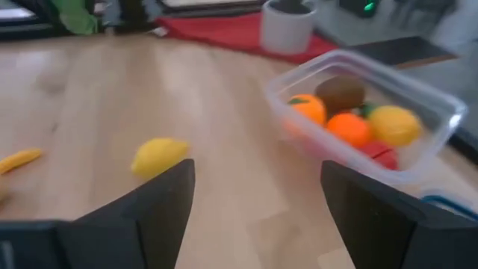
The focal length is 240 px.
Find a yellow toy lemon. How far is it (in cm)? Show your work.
Pixel: (161, 152)
Edge pixels: (132, 171), (179, 141)
Size in pixels = √((179 − 132)² + (171 − 141)²) = 56 px
Physical size ≈ 5.6 cm
Distance = focal length × physical size / size in pixels = 240 × 5.6 / 56 = 24.0 cm
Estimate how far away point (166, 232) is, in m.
0.073
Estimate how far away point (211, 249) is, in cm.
21.6
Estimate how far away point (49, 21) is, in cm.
47.8
